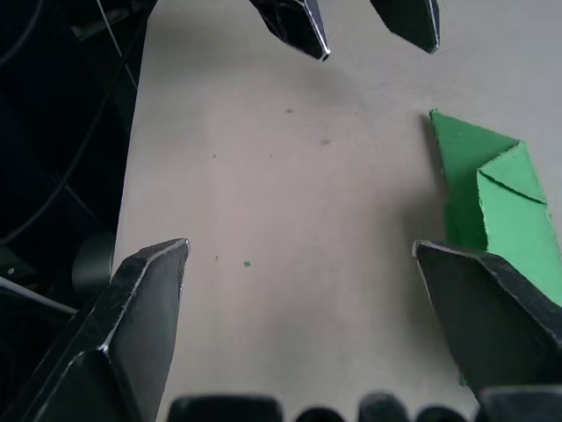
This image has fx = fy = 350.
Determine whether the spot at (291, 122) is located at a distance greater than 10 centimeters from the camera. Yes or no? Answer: yes
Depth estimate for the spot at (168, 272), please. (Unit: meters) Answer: 0.086 meters
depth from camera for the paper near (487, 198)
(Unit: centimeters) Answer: 14.9 centimeters
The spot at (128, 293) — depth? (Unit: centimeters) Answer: 6.6 centimeters
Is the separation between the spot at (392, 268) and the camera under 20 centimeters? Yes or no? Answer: yes
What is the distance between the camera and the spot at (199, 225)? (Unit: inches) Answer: 7.0 inches
